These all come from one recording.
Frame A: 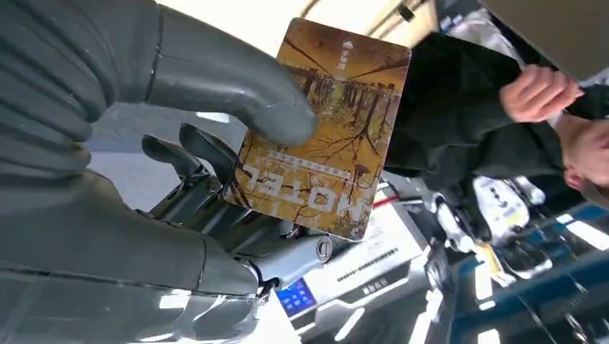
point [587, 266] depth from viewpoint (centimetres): 298
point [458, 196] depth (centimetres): 182
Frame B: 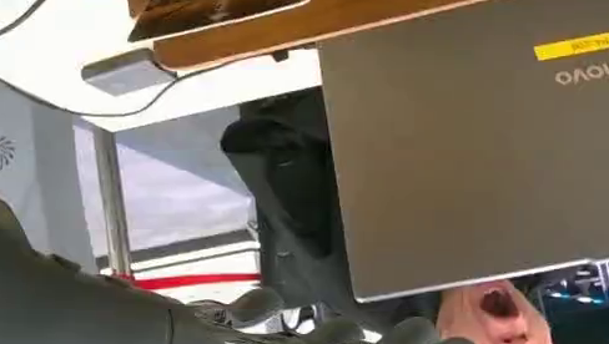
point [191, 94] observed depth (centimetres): 58
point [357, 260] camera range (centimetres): 30
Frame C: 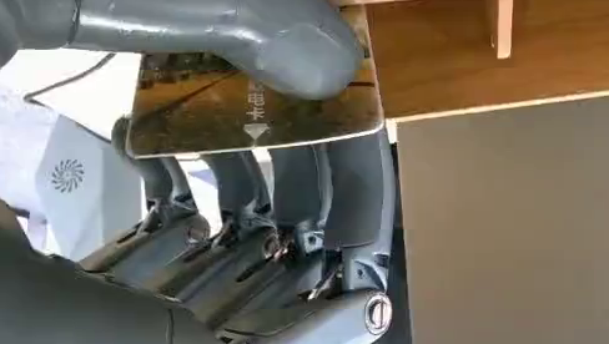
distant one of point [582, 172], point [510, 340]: point [582, 172]
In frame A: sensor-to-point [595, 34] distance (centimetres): 24
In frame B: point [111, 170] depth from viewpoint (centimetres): 197
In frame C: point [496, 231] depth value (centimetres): 28
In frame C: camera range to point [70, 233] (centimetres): 136
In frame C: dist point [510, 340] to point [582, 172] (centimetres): 11
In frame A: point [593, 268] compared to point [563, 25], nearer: point [563, 25]
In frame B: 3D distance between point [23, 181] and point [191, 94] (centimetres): 94
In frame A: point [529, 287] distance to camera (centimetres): 324
